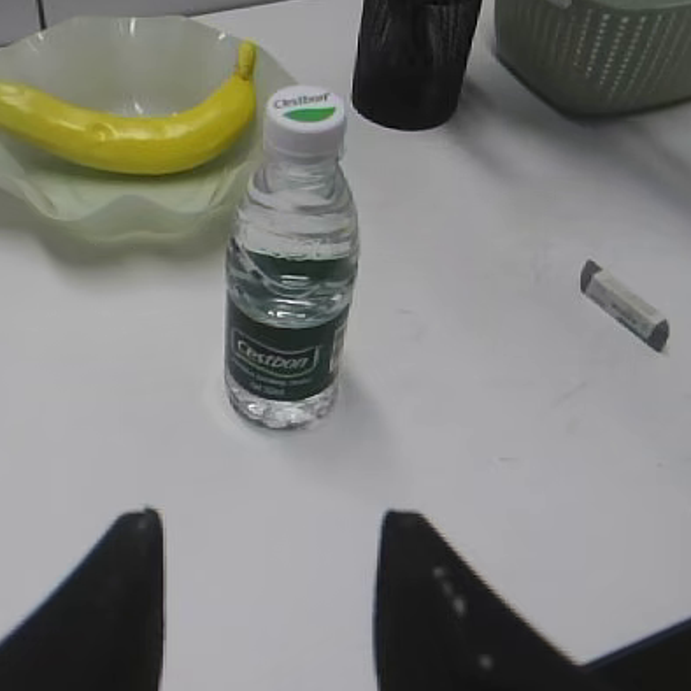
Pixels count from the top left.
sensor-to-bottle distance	35.5 centimetres.
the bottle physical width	5.6 centimetres.
